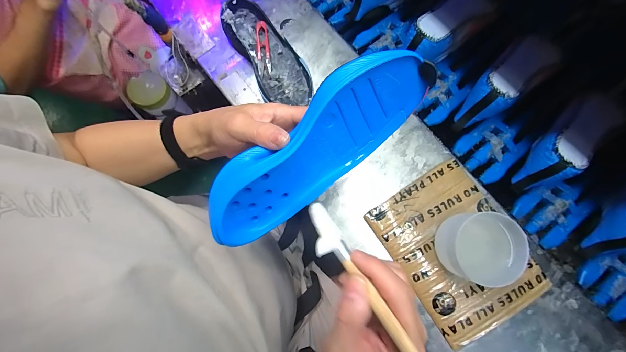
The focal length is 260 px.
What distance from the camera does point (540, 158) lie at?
1.325ft

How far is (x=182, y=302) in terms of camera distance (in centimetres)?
23.2

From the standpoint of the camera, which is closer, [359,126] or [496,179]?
[359,126]

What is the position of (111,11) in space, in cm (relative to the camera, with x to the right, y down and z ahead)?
(-49.1, -40.1, 64.4)

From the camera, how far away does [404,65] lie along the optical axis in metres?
0.237

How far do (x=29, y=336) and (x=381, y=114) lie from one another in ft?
0.985

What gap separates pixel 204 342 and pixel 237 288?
0.274 feet

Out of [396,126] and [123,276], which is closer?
[123,276]

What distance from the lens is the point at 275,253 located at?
1.383 feet

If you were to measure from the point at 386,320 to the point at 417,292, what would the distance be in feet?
0.814

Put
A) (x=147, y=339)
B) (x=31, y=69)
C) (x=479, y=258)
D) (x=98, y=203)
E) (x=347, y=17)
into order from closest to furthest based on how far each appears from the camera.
(x=147, y=339), (x=98, y=203), (x=479, y=258), (x=347, y=17), (x=31, y=69)

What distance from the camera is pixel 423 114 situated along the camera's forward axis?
0.507 metres

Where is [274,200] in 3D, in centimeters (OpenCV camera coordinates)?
(-4.0, 2.6, 27.5)

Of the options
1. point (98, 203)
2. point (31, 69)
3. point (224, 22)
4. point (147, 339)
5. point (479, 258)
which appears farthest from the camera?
point (31, 69)

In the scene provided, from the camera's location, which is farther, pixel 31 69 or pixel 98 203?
pixel 31 69

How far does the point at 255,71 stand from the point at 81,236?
35.3 cm

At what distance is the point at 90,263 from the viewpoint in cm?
18.6

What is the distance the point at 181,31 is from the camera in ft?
1.680

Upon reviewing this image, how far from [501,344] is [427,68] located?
41.5cm

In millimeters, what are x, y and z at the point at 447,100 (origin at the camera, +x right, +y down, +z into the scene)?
(256, -143, 504)

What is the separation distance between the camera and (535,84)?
1.466 ft

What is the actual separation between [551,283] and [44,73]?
1.071 m

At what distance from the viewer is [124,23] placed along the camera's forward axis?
658mm
